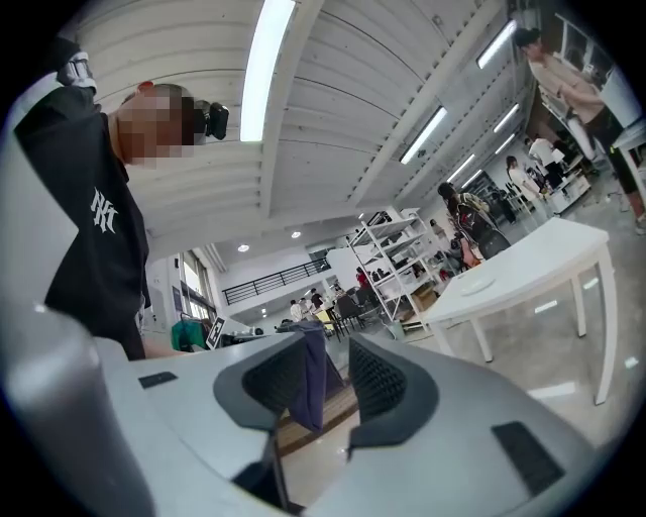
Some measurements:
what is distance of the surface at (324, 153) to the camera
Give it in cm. ~215.7 cm.
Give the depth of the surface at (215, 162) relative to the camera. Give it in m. ~1.459 m.
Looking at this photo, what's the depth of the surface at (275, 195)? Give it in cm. ~248.8 cm.
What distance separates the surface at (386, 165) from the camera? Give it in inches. ~119.0 in.
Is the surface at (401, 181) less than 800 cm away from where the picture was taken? Yes.
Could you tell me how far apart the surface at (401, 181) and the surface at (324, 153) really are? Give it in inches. ~114.0 in.
